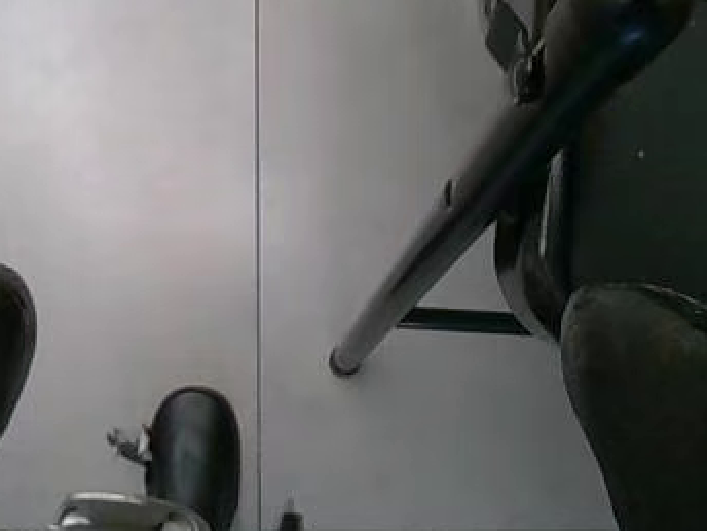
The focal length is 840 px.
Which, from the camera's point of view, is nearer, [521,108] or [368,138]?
[521,108]

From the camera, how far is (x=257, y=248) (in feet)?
2.155

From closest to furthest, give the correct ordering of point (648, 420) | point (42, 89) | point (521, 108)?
point (648, 420), point (521, 108), point (42, 89)

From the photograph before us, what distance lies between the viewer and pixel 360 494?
0.668 m

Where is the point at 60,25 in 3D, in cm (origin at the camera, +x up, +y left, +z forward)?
(19.1, 23.3, 63.6)

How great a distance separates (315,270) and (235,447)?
5.96 inches

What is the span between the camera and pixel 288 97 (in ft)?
2.152

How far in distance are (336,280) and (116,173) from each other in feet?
0.637

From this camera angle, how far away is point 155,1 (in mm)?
643

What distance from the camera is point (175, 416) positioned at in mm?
632

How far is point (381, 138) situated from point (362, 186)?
4.0 centimetres

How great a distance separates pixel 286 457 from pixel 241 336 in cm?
10.2

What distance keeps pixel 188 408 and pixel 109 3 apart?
1.068 feet

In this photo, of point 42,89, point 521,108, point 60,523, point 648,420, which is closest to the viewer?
point 648,420

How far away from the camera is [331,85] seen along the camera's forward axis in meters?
0.659

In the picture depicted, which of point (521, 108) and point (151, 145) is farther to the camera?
point (151, 145)

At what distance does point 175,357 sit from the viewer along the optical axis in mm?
654

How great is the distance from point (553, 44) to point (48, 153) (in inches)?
20.59

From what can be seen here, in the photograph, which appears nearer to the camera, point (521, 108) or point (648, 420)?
point (648, 420)

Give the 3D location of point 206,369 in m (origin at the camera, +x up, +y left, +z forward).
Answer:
(-0.082, 0.117, 0.657)

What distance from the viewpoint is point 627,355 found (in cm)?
9.4

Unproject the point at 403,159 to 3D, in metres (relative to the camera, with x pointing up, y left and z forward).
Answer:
(0.084, -0.038, 0.665)

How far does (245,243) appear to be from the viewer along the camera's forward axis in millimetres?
656
